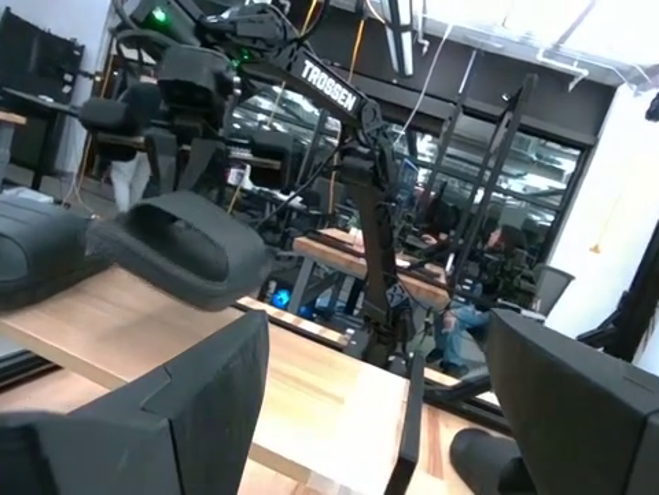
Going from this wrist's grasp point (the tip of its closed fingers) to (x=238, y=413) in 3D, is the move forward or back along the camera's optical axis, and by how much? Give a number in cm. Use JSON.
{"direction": "back", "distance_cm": 2.7}

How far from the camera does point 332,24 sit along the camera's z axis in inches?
200.57

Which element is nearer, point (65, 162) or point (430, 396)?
point (430, 396)

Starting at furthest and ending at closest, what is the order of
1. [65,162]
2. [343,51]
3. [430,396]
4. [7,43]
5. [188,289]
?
[343,51], [65,162], [7,43], [430,396], [188,289]

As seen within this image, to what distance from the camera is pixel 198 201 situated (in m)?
0.365

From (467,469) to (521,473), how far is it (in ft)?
0.217

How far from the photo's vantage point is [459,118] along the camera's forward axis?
5.015 metres

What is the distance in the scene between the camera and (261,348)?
9.7 cm

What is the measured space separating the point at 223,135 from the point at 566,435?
387mm

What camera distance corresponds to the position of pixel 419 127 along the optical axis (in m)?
5.087

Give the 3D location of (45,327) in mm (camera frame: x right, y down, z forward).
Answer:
(-196, 56, 310)

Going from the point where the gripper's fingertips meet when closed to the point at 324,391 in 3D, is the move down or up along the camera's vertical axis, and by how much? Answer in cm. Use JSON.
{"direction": "down", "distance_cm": 9.6}

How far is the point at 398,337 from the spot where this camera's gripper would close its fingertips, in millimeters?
683

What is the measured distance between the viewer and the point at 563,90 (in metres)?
4.785

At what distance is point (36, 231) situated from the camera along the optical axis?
0.341m

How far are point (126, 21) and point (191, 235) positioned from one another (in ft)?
0.731

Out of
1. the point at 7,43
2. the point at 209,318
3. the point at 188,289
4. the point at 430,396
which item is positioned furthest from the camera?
the point at 7,43

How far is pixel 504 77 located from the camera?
484.6cm

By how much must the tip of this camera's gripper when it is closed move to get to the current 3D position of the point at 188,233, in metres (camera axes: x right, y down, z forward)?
(-0.114, -0.030, 0.214)

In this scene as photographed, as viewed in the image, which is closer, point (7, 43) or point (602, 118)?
point (7, 43)

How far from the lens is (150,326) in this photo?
368 mm

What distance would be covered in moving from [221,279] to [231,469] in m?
0.229

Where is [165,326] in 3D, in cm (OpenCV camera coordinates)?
(-13.8, 6.7, 37.7)

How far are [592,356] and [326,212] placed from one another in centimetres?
463.1

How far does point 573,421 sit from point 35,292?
363mm

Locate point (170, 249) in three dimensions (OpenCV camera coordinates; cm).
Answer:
(-10.5, 0.1, 29.8)

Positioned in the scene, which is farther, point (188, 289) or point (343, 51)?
point (343, 51)
